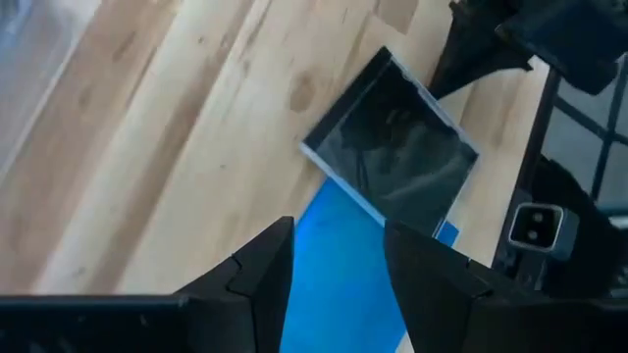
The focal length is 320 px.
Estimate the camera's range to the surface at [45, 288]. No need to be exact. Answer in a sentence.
That's 201 mm.
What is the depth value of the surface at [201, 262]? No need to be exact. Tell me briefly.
Maybe 234 mm.
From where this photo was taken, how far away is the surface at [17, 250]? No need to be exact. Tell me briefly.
Depth: 197 mm.
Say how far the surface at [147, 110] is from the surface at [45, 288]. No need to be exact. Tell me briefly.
roughly 133 mm
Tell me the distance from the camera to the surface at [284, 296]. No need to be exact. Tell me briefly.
Looks like 86 mm.
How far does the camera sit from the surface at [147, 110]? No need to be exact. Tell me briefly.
223 mm or so.
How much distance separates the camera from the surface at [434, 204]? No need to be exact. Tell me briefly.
About 304 mm.
